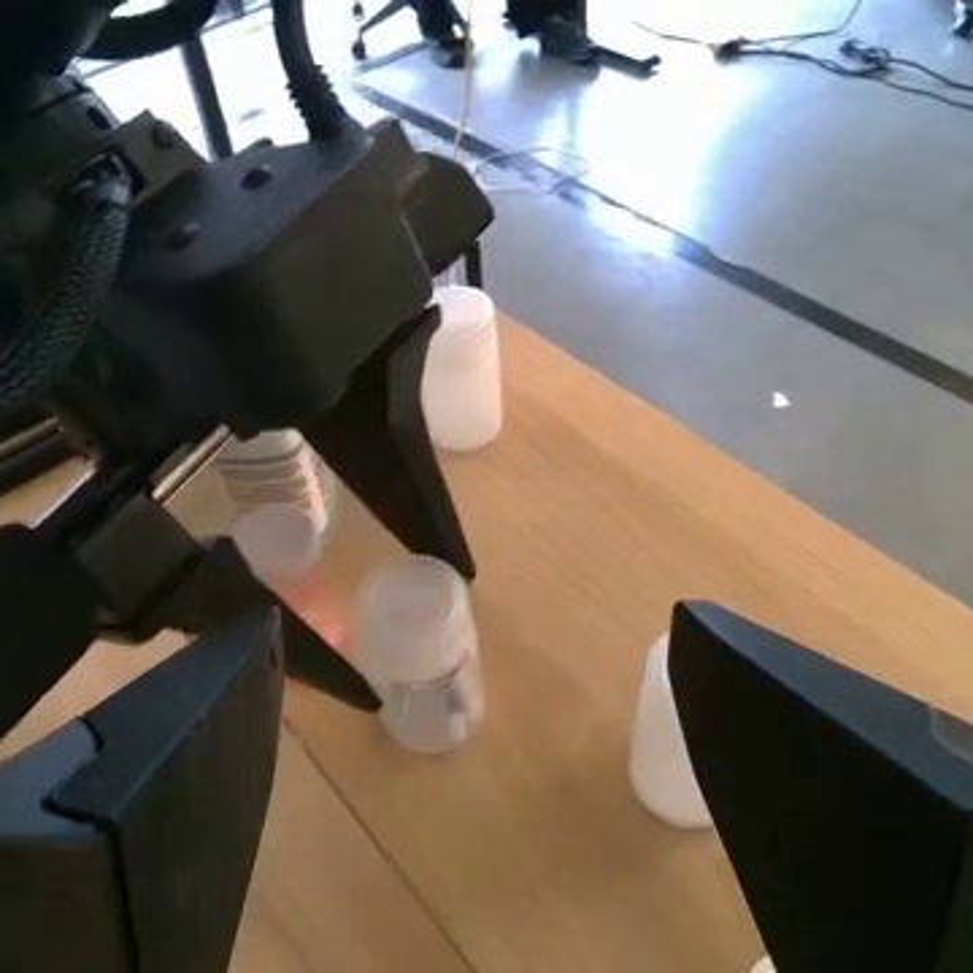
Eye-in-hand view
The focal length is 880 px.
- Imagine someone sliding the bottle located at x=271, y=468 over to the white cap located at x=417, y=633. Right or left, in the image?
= right
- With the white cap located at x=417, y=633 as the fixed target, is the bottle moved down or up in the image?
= down
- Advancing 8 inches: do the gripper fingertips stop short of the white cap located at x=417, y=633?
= no
